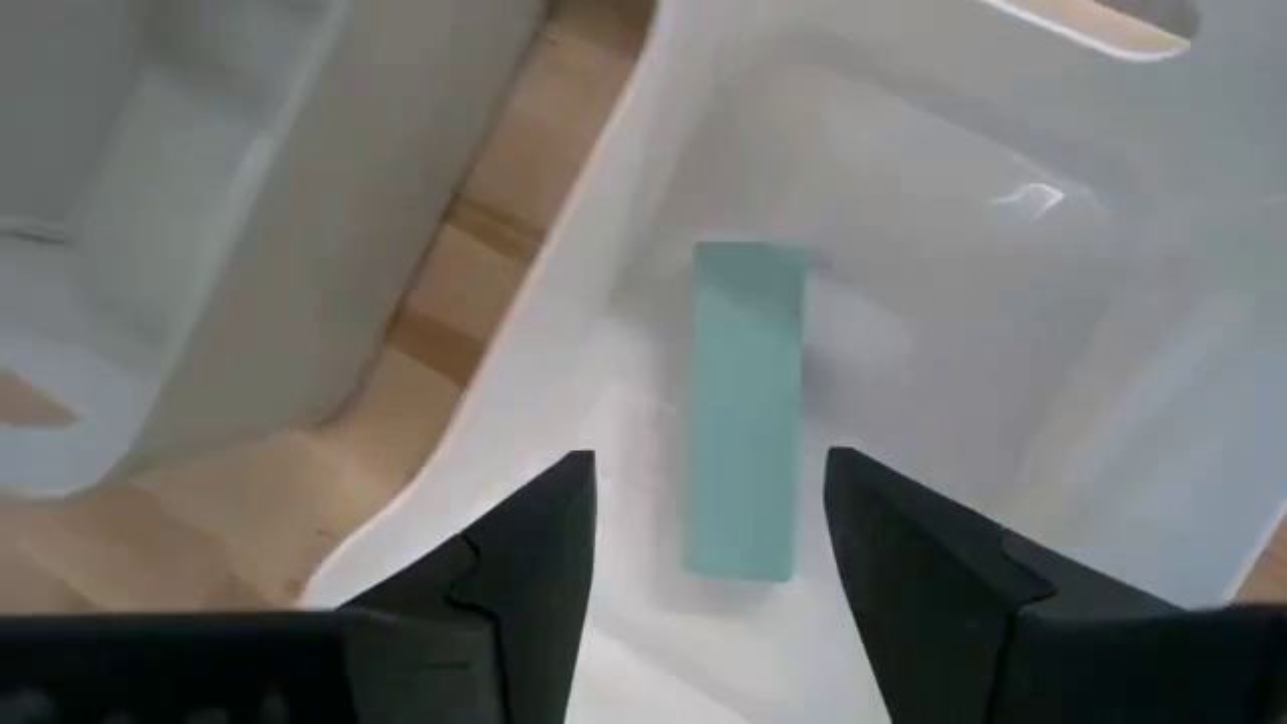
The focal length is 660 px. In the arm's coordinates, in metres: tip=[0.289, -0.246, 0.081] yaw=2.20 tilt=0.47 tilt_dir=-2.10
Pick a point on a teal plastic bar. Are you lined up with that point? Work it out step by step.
Teal plastic bar: at (749, 409)
Where the gripper would land: (747, 448)
Offset right in the picture ≈ 0.000 m
Offset up in the picture ≈ 0.011 m
Picture right, in the arm's axes = (cos(yaw), sin(yaw)) = (cos(2.20), sin(2.20)) = (-0.589, 0.808)
Picture up, in the arm's axes = (-sin(yaw), cos(yaw)) = (-0.808, -0.589)
Move = offset right × picture right + offset up × picture up = 0.000 × (-0.589, 0.808) + 0.011 × (-0.808, -0.589) = (-0.009, -0.006) m
Target = tip + move = (0.289, -0.246) + (-0.009, -0.006) = (0.280, -0.252) m
Length of the move = √((-0.009)² + (-0.006)²) = 0.011 m
Lined up (within 0.02 m)? 0.011 < 0.02, so yes
